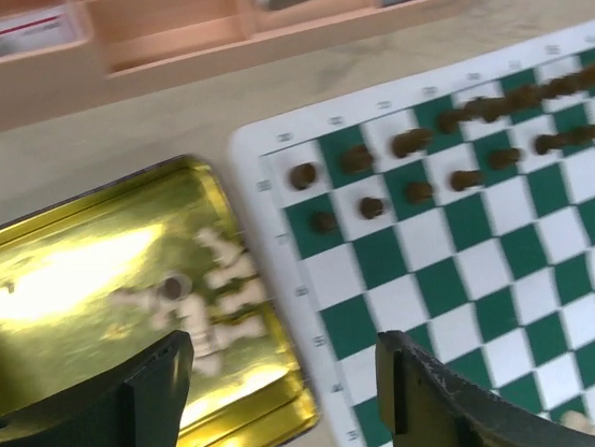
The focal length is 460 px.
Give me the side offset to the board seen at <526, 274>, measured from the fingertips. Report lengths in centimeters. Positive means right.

17.1

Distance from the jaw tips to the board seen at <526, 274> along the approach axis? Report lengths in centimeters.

15.0

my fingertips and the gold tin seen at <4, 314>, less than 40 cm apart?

yes

